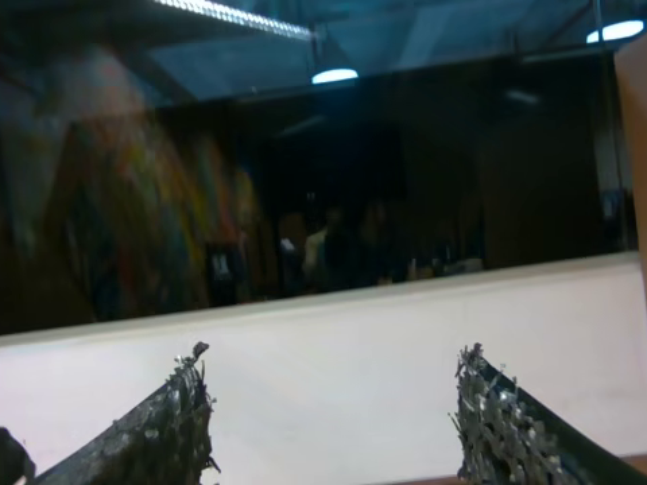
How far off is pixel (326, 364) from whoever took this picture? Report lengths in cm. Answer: 86.4
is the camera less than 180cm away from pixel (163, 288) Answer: yes
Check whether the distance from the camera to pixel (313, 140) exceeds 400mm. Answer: yes
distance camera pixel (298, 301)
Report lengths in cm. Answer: 87.8
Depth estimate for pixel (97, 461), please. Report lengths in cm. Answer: 6.1
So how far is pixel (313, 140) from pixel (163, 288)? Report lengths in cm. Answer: 44.3
